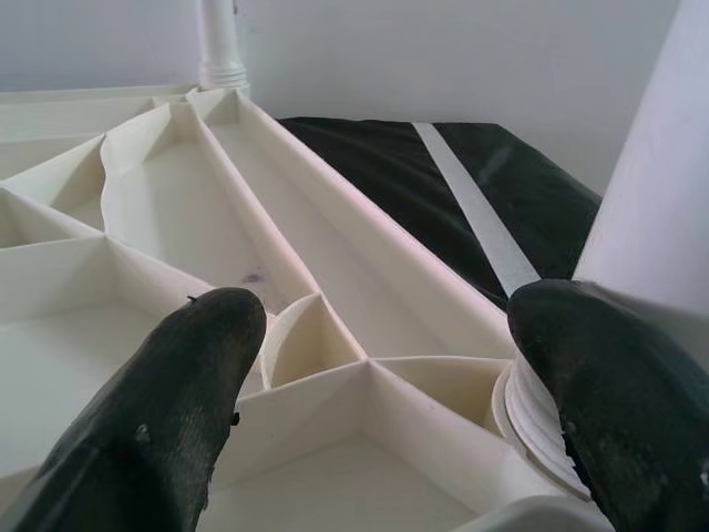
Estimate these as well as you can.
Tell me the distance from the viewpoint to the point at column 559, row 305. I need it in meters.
around 0.082 m
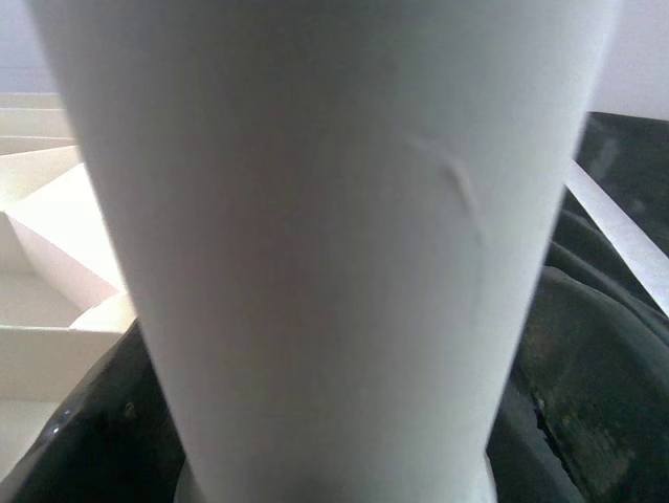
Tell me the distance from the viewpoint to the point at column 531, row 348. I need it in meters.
around 0.079 m
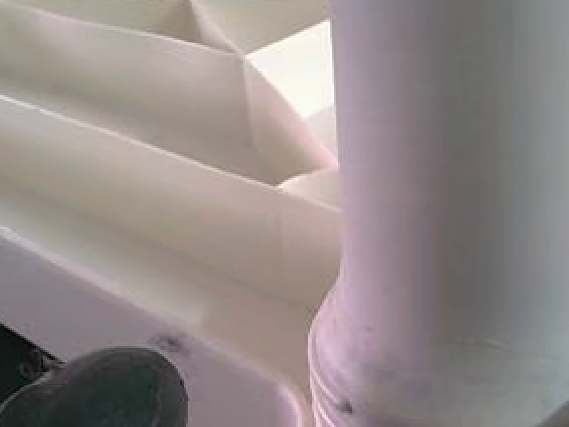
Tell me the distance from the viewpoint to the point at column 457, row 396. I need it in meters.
around 0.085 m
